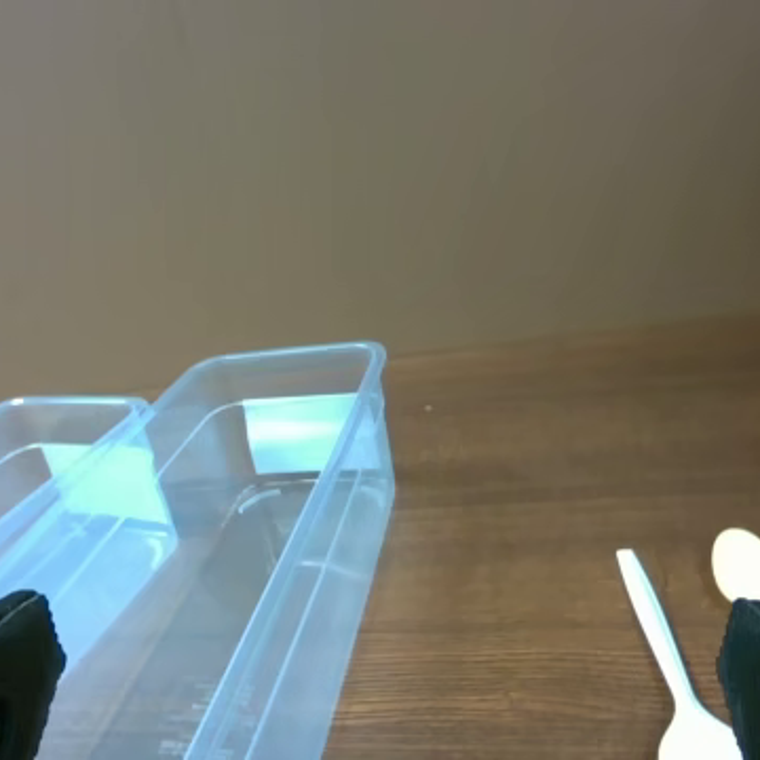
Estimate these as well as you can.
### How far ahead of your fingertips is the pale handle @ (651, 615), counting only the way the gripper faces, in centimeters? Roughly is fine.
17 cm

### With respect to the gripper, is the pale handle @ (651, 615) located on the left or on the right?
right

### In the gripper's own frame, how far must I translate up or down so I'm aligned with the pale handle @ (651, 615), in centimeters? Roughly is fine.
down 16 cm

